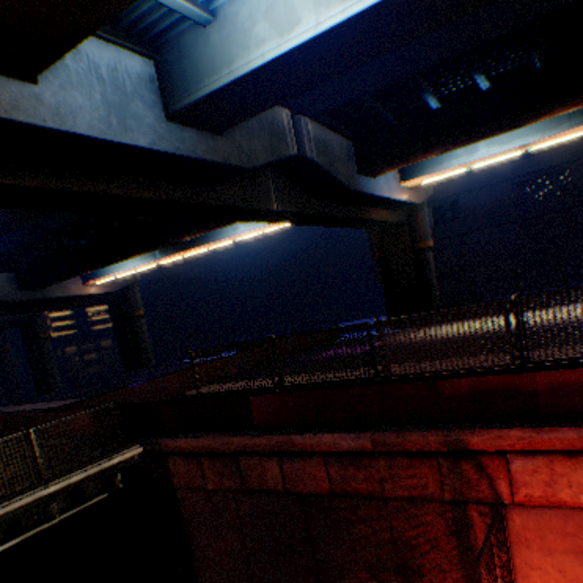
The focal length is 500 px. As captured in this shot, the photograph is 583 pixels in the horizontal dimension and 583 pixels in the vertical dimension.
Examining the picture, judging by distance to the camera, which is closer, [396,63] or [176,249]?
[396,63]

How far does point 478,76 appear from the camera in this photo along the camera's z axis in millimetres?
18427

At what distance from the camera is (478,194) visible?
40.0 m

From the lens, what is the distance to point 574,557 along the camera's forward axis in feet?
26.6

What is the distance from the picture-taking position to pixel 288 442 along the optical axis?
10.6 metres

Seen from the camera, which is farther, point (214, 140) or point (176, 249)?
point (176, 249)

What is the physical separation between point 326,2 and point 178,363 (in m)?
33.2

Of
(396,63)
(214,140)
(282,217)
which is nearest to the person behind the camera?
(214,140)

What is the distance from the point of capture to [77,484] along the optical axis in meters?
11.5

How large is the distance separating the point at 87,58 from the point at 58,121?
5.74 feet

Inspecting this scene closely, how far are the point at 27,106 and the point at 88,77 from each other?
1.78 m

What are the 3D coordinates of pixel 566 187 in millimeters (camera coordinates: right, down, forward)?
(19165, -6826, 37736)

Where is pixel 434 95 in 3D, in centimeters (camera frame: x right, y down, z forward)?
(516, -691, 2007)

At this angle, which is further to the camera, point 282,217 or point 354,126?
point 354,126

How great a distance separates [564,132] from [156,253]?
24.8 metres

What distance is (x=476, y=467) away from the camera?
881cm

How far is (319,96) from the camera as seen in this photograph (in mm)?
19027

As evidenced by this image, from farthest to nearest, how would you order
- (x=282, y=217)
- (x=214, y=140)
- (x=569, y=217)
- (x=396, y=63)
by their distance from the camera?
(x=569, y=217) > (x=282, y=217) > (x=396, y=63) > (x=214, y=140)

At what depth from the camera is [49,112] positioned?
979cm

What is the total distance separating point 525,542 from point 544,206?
111ft

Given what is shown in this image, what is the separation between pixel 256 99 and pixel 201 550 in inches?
453

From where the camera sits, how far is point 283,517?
11112 mm

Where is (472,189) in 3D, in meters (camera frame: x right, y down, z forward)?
(13.46, -7.22, 40.16)
